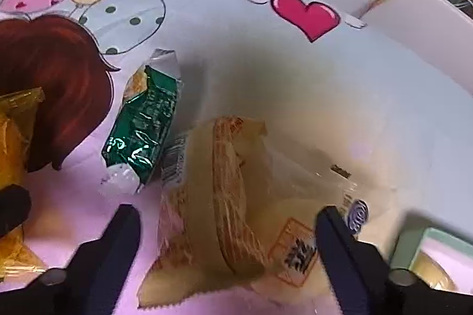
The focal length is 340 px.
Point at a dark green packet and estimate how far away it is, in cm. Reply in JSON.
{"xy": [132, 150], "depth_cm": 14.8}
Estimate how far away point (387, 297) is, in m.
0.070
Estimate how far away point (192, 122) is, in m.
0.210
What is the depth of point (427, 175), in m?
0.220
